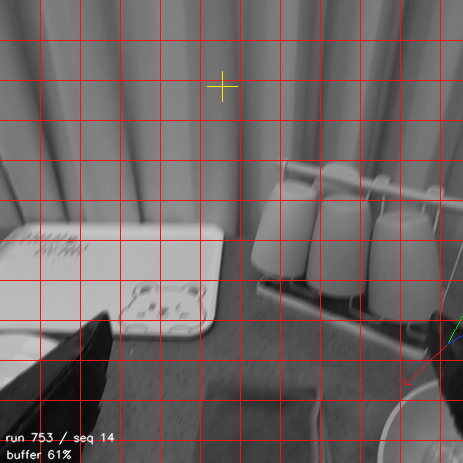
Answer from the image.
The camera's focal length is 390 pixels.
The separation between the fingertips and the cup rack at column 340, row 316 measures 0.423m.
